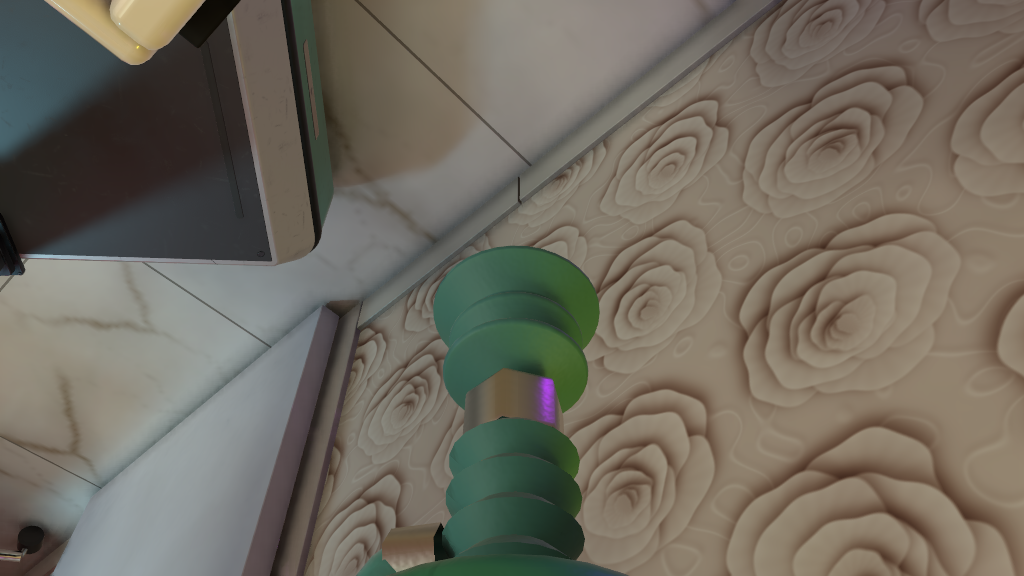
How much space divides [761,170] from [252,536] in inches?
31.68

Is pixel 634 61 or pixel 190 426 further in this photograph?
pixel 190 426

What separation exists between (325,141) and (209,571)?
2.071ft

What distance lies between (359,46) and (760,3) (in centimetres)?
56.4

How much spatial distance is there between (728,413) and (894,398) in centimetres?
14.6

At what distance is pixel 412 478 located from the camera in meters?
1.032

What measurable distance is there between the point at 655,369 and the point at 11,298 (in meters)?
1.267

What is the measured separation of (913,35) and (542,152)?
0.593 metres

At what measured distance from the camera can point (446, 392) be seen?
110.2 centimetres

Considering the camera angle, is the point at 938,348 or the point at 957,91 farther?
the point at 957,91

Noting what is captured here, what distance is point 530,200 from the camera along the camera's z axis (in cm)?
127.6

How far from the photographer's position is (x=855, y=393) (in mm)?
637

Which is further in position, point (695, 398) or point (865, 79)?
point (865, 79)

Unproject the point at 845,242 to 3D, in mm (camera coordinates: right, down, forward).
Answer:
(298, -41, 741)

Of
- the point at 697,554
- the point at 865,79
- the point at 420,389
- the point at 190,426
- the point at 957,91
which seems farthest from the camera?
the point at 190,426

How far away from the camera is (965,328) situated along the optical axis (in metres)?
0.603

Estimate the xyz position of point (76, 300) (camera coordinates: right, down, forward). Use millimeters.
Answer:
(-797, 23, 1519)

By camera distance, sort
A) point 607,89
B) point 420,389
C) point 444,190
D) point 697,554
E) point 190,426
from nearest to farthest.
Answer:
point 697,554, point 420,389, point 607,89, point 444,190, point 190,426

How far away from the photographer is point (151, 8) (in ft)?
1.246

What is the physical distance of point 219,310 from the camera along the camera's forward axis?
5.019 feet

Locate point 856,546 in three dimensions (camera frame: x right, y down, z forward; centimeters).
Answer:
(23.3, 17.5, 56.2)

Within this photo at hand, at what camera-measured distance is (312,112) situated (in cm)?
113.7

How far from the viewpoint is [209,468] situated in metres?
1.408
